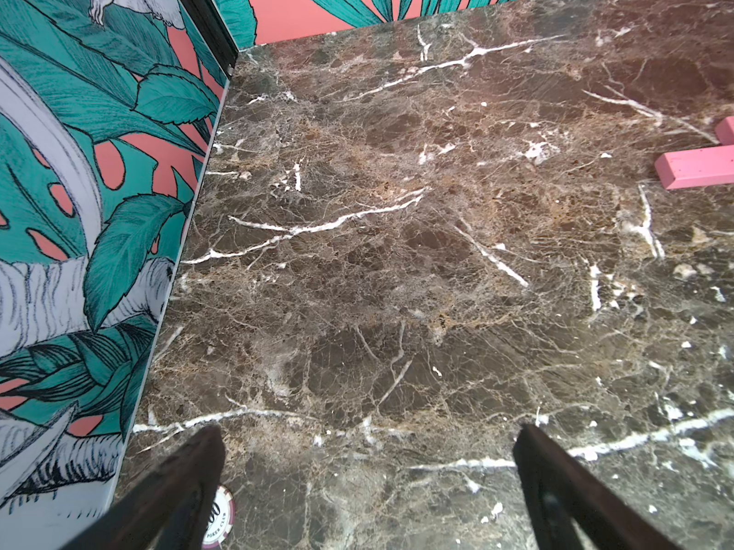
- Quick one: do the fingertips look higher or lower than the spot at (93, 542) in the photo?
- higher
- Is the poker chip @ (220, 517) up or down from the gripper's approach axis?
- down
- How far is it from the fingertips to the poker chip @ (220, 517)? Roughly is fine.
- 240 mm
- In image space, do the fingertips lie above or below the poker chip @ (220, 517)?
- above
